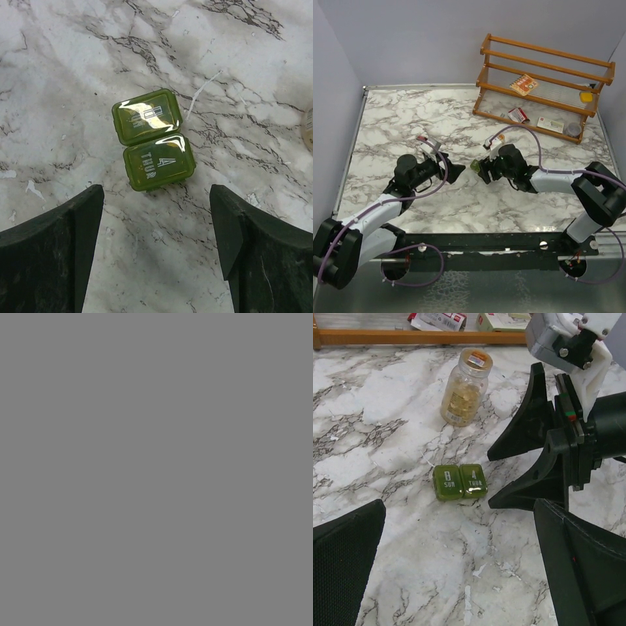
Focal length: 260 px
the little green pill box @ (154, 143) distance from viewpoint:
157 millimetres
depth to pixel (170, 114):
157 millimetres
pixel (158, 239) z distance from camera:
175 millimetres
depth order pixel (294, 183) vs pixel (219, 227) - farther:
Pixel (294, 183)
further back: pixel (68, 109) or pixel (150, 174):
Pixel (68, 109)
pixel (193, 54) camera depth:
184 millimetres
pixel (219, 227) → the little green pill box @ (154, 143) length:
62 millimetres
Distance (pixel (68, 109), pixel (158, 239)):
116 millimetres
